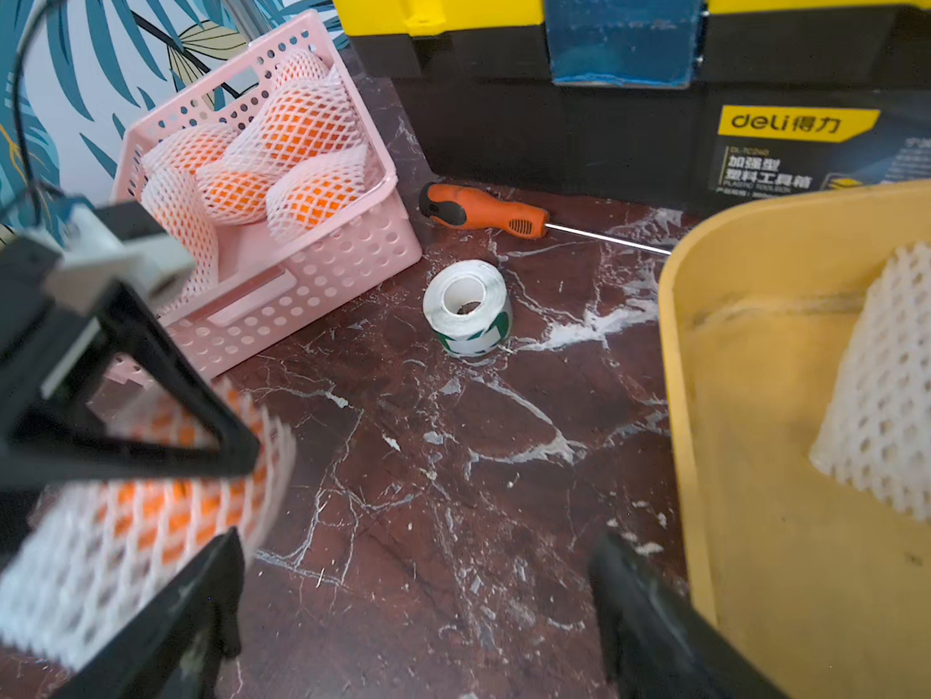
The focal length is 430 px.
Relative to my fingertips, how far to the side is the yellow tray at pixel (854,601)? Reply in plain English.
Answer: To be in line with the yellow tray, the fingertips should slide 16.7 centimetres right.
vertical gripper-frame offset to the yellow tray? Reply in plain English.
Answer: To line the gripper up with the yellow tray in its own frame, it must move 7.7 centimetres down.
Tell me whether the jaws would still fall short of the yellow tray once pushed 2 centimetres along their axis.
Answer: yes
